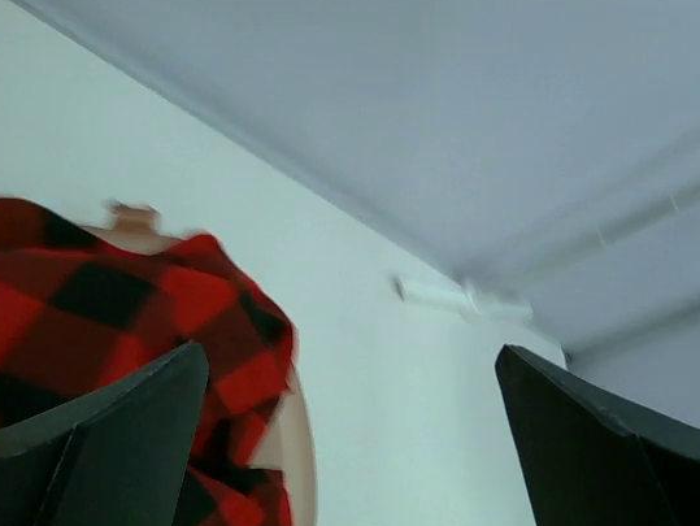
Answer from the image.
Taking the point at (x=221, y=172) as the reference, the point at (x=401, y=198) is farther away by 15.0 cm.
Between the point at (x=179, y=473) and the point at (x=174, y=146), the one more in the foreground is the point at (x=179, y=473).
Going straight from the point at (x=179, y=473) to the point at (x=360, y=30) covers 58.2 cm.
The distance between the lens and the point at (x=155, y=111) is 63.5 cm.
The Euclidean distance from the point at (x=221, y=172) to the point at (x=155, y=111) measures 10.6 cm.
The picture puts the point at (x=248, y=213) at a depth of 65.4 cm.
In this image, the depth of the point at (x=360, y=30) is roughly 60.4 cm.
